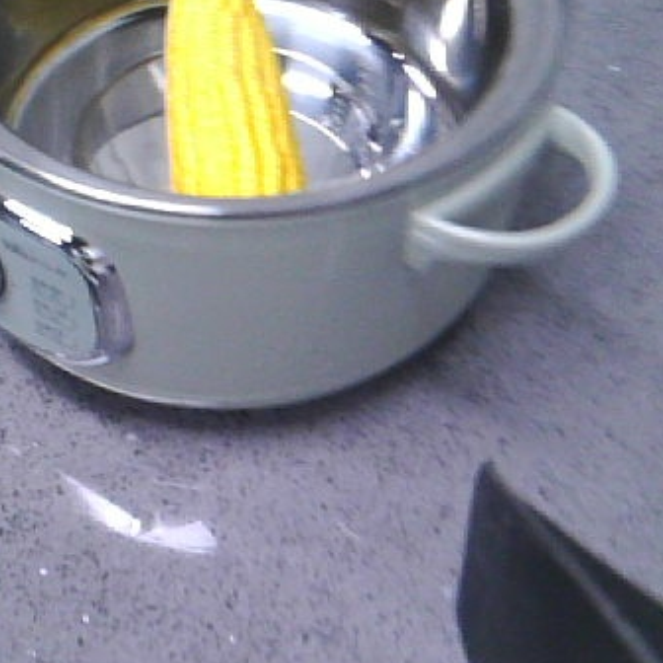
In the approach direction, what's the distance between the fingertips and the corn at (x=227, y=81)?
about 28.4 cm
Distance and direction, both horizontal and vertical, from the gripper's aim to the corn at (x=227, y=81)?
right by 0.8 cm, then up by 2.1 cm
how much further does the gripper need to advance to be level with the pot at (x=241, y=302)
about 19.4 cm
Which direction, left or right, aligns the end effector with the pot at (x=241, y=302)?
right
